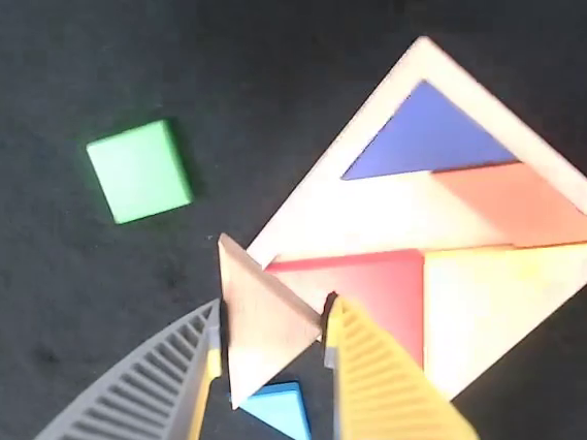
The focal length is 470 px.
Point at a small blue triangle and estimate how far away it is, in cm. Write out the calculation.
Pixel: (278, 408)
Edges: (273, 428), (298, 384)
Apparent span = sqrt((298 - 273)**2 + (428 - 384)**2) = 51 px
Physical span ~ 2.6 cm
Depth = focal length * physical span / apparent span = 470 * 2.6 / 51 = 24.0 cm
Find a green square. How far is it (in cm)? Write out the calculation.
Pixel: (139, 170)
Edges: (126, 130), (154, 214)
Apparent span = sqrt((154 - 126)**2 + (214 - 130)**2) = 89 px
Physical span ~ 3.6 cm
Depth = focal length * physical span / apparent span = 470 * 3.6 / 89 = 19.0 cm
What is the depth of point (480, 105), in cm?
17.8
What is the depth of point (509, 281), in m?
0.203
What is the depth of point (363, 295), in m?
0.207
